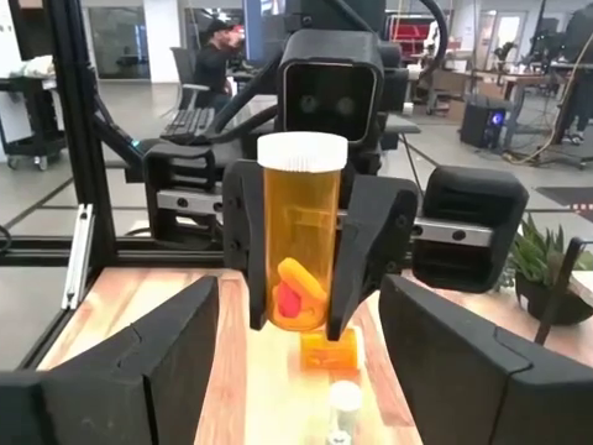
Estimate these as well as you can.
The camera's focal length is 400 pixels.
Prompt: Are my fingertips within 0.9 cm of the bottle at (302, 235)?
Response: No.

